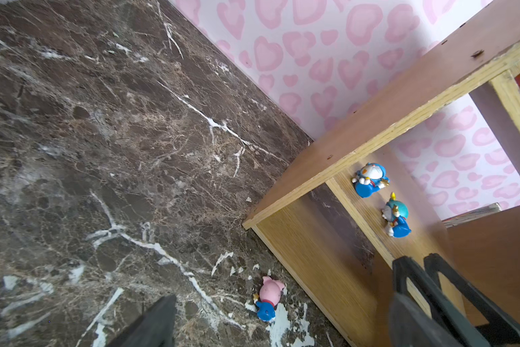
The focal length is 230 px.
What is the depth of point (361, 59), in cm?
51.4
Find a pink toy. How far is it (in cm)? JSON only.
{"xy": [272, 288], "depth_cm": 31.1}
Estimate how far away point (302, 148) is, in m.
0.568
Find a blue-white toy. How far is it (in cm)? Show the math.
Location: (371, 180)
Opposite edges: (354, 187), (385, 169)
Size in pixels = √((385 − 354)² + (187 − 169)²) = 36 px
True size ≈ 4.4 cm
Distance from the camera = focal length × true size ÷ size in pixels = 230 × 4.4 ÷ 36 = 28.1 cm
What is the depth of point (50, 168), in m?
0.229
